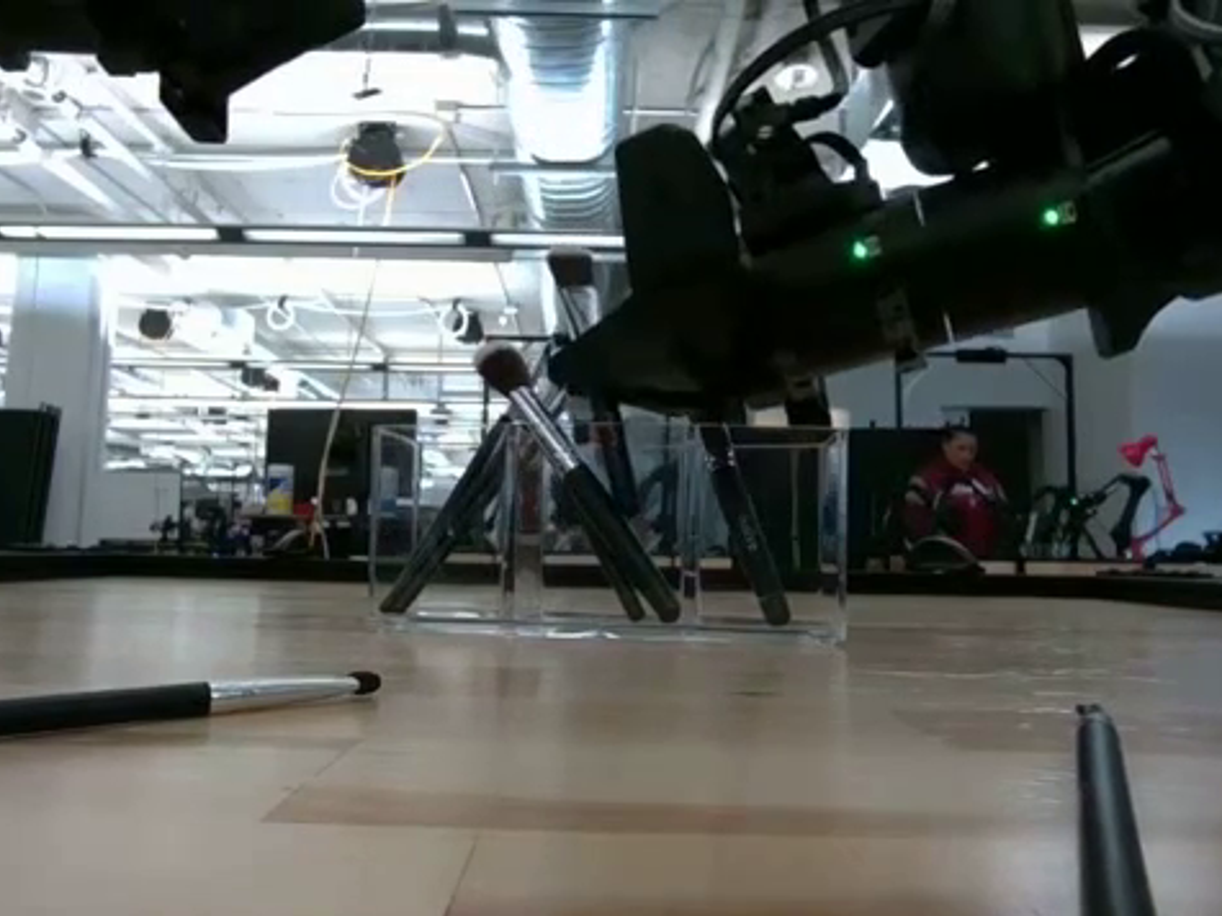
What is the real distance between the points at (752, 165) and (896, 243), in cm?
6.3
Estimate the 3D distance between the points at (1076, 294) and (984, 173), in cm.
5.0
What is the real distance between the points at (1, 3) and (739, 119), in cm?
27.5
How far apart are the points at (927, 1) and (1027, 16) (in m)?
0.032
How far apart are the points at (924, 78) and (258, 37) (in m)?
0.267
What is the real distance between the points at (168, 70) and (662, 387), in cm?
25.5
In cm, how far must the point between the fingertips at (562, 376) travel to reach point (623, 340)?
4.4
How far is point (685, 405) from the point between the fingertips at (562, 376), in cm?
5.7
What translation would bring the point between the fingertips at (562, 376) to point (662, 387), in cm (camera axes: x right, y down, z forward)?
4.0, 0.8, -4.2
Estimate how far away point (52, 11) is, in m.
0.313
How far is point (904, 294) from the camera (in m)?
0.283
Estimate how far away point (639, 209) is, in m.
0.257
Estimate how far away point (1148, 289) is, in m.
0.265
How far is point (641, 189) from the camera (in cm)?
25.8
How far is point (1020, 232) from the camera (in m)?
0.268
